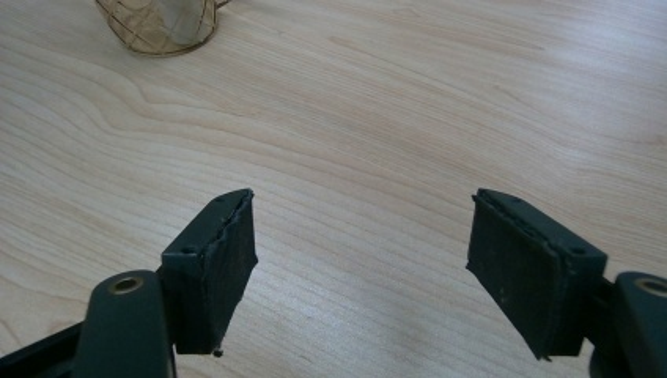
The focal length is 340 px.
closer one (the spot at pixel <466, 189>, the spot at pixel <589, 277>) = The spot at pixel <589, 277>
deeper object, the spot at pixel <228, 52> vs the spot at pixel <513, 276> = The spot at pixel <228, 52>
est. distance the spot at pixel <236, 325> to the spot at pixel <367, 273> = 5.8 cm
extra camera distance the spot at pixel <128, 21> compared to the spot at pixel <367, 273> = 5.9 cm
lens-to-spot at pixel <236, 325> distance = 13.7 cm
